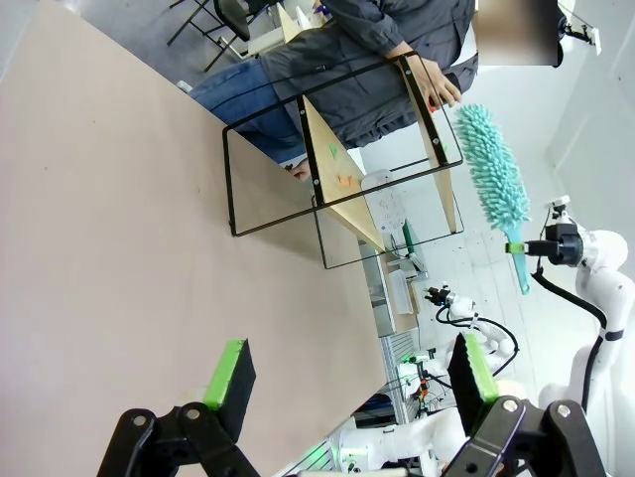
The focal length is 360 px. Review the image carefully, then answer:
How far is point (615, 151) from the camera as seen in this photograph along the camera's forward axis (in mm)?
1946

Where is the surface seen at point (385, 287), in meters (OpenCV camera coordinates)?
(0.391, 0.251, 2.033)

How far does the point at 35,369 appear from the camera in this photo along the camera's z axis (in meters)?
0.213

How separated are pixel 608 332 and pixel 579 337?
10.230ft

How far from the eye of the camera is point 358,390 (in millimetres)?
892

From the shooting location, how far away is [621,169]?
1.951 m

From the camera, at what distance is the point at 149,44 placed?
1622 millimetres

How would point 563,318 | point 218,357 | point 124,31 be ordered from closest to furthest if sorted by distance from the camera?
point 218,357 < point 124,31 < point 563,318

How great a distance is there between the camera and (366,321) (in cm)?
113.9

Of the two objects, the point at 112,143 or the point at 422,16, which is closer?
the point at 112,143

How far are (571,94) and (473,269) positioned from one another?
1.984 metres

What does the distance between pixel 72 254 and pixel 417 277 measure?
2718 mm

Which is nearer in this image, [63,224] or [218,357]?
[63,224]

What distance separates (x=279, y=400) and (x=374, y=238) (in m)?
0.391

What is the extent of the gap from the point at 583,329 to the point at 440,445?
3115 millimetres

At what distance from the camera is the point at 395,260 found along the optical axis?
233.8 cm

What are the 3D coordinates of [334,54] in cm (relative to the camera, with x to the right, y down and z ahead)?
(4.1, -44.3, 76.1)

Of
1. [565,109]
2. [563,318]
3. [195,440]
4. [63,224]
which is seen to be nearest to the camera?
[195,440]

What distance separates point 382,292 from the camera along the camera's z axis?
2.067 meters

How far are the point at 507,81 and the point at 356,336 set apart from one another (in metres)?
2.196

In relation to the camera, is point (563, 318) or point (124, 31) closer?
point (124, 31)

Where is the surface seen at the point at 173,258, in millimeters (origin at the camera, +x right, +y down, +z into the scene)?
(-177, 18, 418)

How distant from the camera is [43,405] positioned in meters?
0.207
